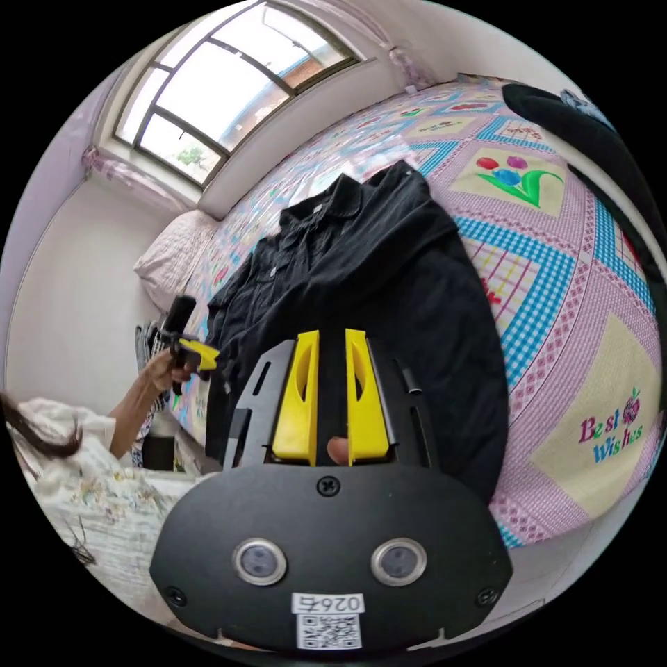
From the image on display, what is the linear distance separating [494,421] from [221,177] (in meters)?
2.595

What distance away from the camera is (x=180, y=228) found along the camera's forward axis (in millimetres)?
1572

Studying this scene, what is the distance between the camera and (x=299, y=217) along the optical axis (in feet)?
1.693

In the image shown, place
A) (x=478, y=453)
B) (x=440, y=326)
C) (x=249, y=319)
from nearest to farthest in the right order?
(x=478, y=453)
(x=440, y=326)
(x=249, y=319)

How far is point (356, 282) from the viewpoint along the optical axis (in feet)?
0.847

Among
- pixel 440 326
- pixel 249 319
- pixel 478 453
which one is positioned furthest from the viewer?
pixel 249 319

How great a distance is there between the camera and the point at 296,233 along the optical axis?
47.4 cm

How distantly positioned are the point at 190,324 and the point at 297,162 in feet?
4.105

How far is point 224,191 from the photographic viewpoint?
5.304ft

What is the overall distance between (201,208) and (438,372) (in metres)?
2.822

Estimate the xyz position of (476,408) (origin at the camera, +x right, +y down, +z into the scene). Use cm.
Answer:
(14.2, 6.9, 15.7)

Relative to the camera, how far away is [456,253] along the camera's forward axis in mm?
208

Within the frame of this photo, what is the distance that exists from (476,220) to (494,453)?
1.046ft

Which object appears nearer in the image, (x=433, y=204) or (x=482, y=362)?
(x=482, y=362)

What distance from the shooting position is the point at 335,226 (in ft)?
1.324

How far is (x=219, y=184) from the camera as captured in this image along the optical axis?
152.3 cm

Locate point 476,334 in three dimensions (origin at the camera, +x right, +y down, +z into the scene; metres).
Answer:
(0.150, -0.004, 0.176)

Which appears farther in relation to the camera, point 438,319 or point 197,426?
point 197,426

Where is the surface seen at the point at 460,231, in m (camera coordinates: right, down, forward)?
(0.196, -0.166, 0.240)

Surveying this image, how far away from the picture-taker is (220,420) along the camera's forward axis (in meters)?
0.411

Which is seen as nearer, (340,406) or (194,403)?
(340,406)

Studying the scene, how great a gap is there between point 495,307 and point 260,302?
0.483 metres

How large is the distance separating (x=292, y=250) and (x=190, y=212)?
2324 millimetres
